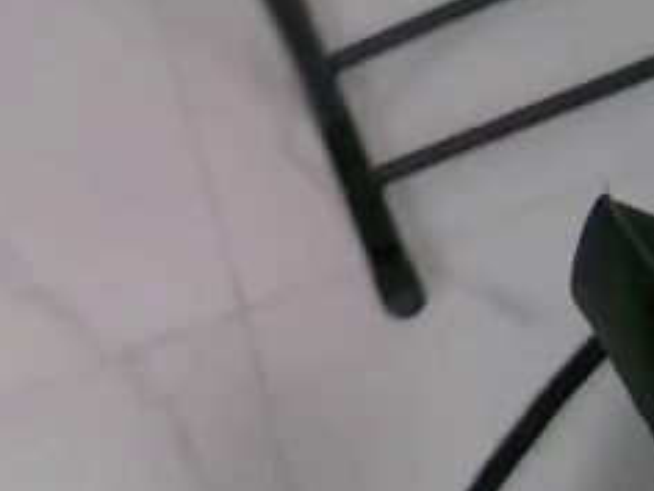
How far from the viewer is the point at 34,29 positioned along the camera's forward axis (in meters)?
1.112

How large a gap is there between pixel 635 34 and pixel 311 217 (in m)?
0.352

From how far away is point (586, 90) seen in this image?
3.017 feet

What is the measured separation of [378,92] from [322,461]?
1.249ft

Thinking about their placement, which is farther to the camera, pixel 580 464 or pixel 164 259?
pixel 164 259

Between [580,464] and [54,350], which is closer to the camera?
[580,464]

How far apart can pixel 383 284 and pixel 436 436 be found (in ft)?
0.471

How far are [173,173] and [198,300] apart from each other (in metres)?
0.155

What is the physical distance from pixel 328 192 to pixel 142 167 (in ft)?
0.708

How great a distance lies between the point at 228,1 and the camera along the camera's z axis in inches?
41.74

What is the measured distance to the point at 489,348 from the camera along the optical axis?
2.788 ft

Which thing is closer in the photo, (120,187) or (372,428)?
(372,428)

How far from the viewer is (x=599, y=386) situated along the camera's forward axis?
81.7 centimetres

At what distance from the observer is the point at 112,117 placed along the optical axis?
1.034 metres

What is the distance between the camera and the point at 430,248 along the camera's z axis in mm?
894

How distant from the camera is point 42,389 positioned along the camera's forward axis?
0.921 metres

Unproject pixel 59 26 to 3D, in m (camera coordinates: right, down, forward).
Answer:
(-0.335, -0.276, 1.104)

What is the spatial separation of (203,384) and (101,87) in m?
0.392

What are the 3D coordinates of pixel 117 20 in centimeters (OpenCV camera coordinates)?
(-25.6, -27.4, 108.4)

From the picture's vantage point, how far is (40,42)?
1102mm

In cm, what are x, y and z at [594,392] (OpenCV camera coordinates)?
(22.0, 12.5, 82.0)
